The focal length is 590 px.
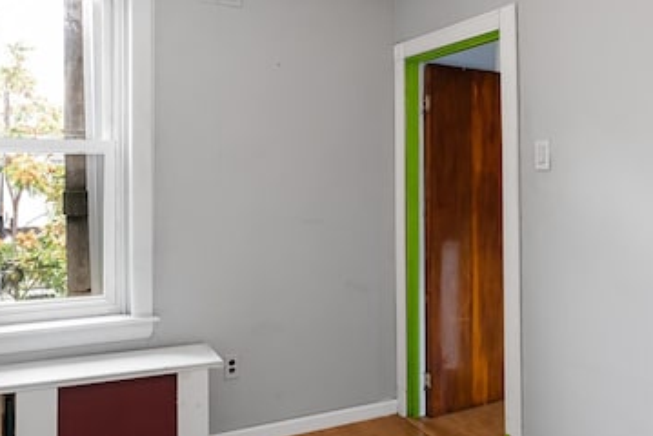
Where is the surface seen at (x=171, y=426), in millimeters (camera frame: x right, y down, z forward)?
(-679, 906, 2627)

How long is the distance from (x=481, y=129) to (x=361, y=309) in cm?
132

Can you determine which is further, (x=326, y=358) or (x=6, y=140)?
(x=326, y=358)

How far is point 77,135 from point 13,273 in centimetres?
70

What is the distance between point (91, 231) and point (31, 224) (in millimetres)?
268

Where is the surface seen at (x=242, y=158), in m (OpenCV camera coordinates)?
(-0.44, -0.31, 3.04)

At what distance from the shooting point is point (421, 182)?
344 centimetres

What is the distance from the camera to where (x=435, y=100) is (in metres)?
3.43

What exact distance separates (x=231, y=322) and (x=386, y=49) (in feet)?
5.78

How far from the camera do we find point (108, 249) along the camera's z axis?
287 cm

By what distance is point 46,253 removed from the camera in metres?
2.75

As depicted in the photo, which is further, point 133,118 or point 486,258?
point 486,258

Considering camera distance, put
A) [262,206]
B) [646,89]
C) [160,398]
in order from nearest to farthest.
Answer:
[646,89] → [160,398] → [262,206]

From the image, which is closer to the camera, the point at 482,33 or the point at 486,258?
the point at 482,33

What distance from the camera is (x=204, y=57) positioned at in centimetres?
292

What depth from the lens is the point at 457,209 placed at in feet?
11.7

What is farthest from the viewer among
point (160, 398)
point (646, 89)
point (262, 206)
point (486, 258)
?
point (486, 258)

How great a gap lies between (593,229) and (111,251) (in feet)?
7.04

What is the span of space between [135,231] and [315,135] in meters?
1.08

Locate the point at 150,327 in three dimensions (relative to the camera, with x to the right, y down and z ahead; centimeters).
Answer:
(-85, 52, 284)

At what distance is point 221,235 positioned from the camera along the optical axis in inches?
119

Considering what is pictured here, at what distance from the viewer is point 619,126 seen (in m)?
2.16

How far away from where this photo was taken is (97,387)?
2.48m
